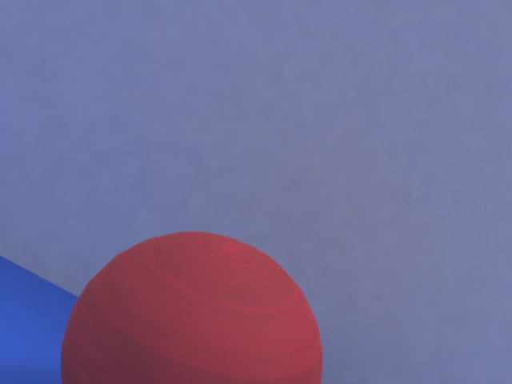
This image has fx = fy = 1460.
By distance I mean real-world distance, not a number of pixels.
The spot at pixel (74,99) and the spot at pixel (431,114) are twelve centimetres apart.
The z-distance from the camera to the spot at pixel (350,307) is forty-three centimetres.
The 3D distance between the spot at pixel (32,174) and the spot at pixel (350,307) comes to eleven centimetres.
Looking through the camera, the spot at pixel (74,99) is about forty-five centimetres away.
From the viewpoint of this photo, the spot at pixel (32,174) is forty-seven centimetres away.
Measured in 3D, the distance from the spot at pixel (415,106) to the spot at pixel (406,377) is eight centimetres.
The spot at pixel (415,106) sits forty-one centimetres from the camera.
